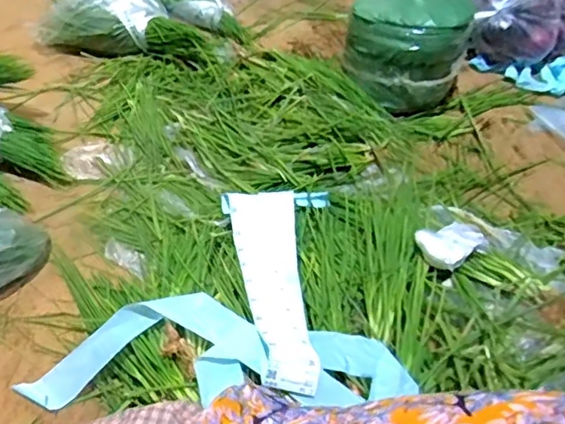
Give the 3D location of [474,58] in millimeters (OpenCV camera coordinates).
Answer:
(499, -414, 1681)

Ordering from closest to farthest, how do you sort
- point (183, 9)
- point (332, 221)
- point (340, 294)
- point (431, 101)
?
1. point (340, 294)
2. point (332, 221)
3. point (431, 101)
4. point (183, 9)

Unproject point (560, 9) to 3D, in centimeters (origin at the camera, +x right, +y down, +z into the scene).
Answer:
(69.2, -52.1, 165.6)

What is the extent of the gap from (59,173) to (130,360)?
1.822 ft

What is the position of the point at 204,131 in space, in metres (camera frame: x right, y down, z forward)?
(-0.201, -0.202, 1.398)

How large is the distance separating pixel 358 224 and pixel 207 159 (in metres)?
0.392

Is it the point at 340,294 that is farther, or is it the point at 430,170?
the point at 430,170

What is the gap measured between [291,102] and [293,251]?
0.494 metres

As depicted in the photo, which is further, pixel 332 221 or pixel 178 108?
pixel 178 108

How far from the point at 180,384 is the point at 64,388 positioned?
0.242 m

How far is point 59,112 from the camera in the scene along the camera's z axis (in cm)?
146.3

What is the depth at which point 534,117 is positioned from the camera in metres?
1.543

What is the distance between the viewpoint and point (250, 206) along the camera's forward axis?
3.771 ft

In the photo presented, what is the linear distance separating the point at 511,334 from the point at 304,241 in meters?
0.386

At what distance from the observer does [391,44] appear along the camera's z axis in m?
1.438

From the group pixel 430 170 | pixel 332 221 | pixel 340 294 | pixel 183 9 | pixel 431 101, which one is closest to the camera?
pixel 340 294

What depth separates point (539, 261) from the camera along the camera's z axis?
44.58 inches

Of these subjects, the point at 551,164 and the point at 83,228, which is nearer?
the point at 83,228

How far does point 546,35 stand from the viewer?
1638 mm

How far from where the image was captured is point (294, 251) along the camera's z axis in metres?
1.083

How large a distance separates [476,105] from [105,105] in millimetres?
964

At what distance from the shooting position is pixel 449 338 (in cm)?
97.3

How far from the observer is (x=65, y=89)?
1512 mm
